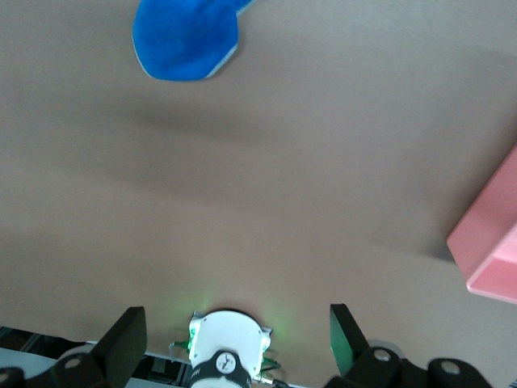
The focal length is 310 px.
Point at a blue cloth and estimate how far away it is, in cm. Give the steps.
Pixel: (183, 38)
Endpoints: (133, 40), (237, 40)
Apparent size = 237 − 133 = 104 px
Physical size ≈ 13.0 cm
Depth = focal length × physical size / apparent size = 310 × 13.0 / 104 = 38.8 cm
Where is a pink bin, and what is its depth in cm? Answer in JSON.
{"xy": [481, 242], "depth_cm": 46.2}
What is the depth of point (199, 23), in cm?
36.8
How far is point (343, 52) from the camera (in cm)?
41.1
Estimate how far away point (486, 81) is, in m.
0.41
